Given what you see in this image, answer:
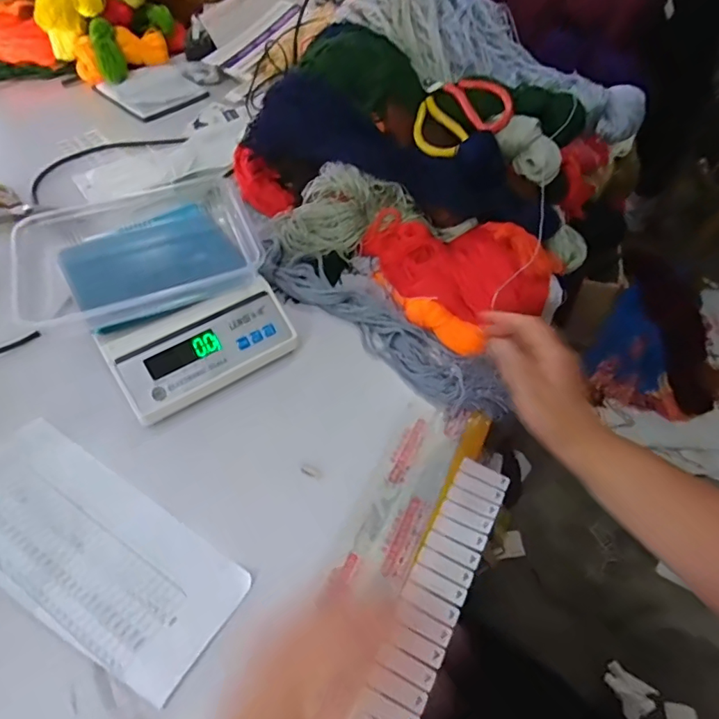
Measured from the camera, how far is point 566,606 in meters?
0.952

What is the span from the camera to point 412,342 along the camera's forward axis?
57.8 centimetres

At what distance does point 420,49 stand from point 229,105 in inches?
15.70

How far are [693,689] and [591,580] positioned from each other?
0.218 meters

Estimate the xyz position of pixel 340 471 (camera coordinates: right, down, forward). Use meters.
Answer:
(-0.020, 0.119, 0.525)

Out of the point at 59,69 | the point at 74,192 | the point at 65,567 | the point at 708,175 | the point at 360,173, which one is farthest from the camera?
the point at 708,175

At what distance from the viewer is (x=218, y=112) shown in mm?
868

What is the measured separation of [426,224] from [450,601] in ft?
1.378

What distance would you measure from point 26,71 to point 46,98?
0.097 m

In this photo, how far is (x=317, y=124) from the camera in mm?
639

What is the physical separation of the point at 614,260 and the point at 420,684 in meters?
0.849

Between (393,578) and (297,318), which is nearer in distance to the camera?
(393,578)

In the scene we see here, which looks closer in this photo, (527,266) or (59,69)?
(527,266)

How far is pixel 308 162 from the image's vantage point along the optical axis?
646mm

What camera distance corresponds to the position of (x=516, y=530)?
1054 mm

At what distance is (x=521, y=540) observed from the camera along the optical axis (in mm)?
1046

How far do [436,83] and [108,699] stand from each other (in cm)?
70.3

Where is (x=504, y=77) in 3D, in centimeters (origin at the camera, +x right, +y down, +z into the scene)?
(18.0, -35.0, 61.5)

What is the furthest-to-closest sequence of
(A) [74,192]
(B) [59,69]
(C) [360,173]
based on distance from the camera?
(B) [59,69] → (A) [74,192] → (C) [360,173]

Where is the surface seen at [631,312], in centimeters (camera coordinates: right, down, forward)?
(65.4, -11.3, 118.9)

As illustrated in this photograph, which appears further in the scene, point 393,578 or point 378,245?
point 378,245

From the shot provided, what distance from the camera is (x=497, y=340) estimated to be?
0.451 metres

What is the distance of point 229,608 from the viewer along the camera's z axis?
0.415 m
